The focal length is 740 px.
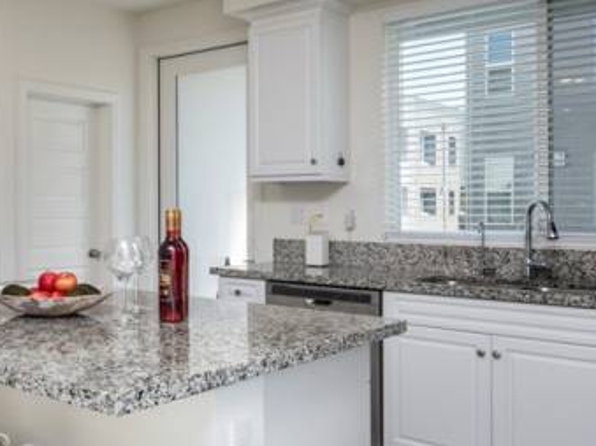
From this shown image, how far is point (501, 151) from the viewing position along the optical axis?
3909 millimetres

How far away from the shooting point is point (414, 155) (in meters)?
4.14

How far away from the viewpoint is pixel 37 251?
458 centimetres

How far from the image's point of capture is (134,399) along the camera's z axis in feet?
4.03

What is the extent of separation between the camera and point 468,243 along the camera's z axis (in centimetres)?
395

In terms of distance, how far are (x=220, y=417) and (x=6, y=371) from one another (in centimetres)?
47

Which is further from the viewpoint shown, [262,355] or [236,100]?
[236,100]

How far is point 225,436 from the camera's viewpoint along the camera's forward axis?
1.60 m

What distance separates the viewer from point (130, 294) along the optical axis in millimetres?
2317

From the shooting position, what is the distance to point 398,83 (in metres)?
4.18

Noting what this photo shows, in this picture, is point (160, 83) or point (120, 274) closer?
point (120, 274)

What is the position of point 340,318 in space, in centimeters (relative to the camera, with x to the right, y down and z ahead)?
(11, 26, 211)

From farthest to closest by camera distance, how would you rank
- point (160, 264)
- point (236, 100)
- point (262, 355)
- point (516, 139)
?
point (236, 100)
point (516, 139)
point (160, 264)
point (262, 355)

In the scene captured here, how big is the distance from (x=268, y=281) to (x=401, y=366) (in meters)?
0.77

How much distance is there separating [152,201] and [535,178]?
8.35ft

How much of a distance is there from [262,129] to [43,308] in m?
2.40

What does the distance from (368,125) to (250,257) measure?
3.73 feet

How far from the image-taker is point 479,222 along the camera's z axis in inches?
156

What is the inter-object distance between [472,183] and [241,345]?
2568mm

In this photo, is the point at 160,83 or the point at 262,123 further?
the point at 160,83

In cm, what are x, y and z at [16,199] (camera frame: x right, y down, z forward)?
(-171, -14, 430)

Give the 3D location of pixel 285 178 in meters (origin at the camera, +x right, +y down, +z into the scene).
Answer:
(-0.08, -0.25, 4.13)

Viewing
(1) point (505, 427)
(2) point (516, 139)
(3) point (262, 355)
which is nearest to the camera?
(3) point (262, 355)
